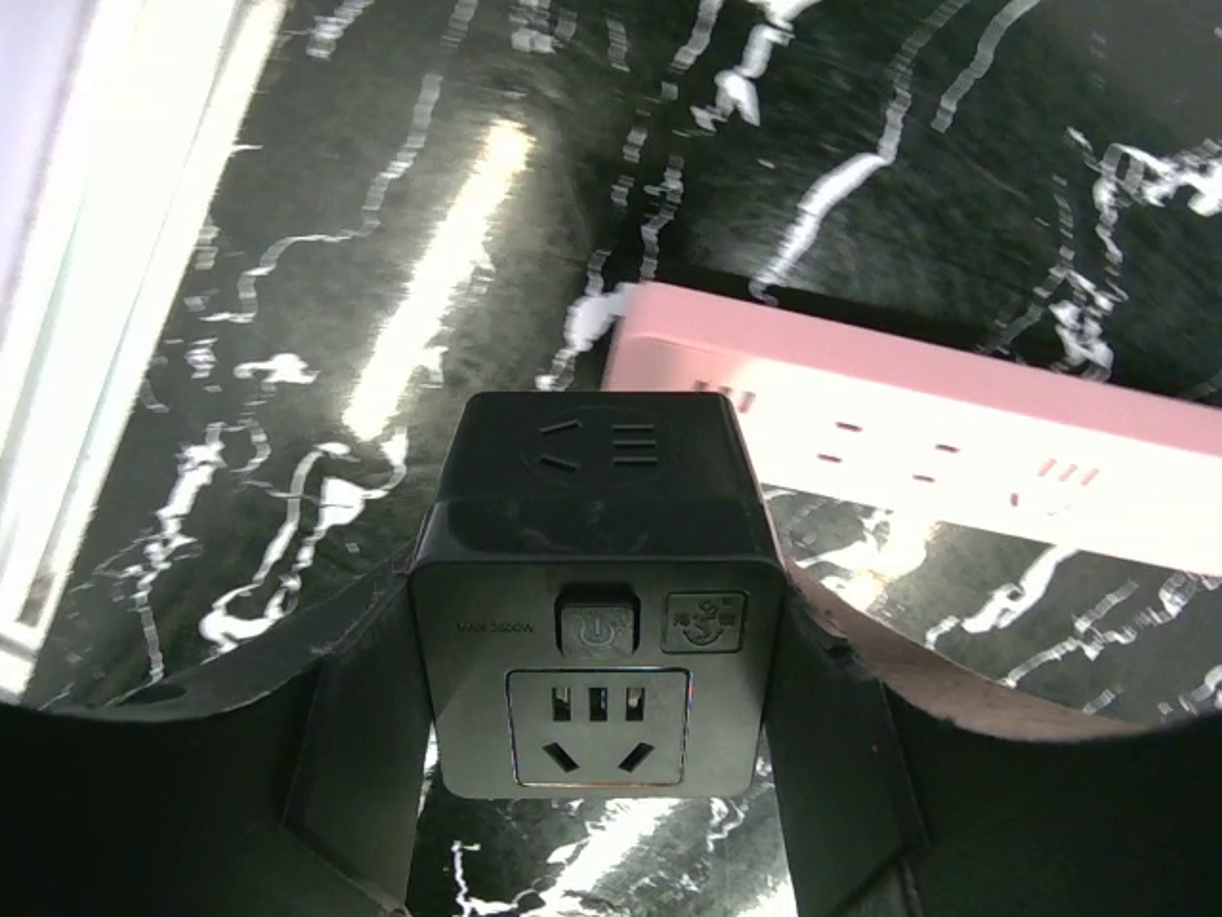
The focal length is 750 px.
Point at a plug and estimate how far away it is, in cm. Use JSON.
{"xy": [596, 577], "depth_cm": 11.4}
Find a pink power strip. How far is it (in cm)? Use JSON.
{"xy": [854, 415], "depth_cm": 19.5}
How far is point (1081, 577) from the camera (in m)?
0.26
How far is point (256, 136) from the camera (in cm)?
20.1
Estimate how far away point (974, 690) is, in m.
0.08
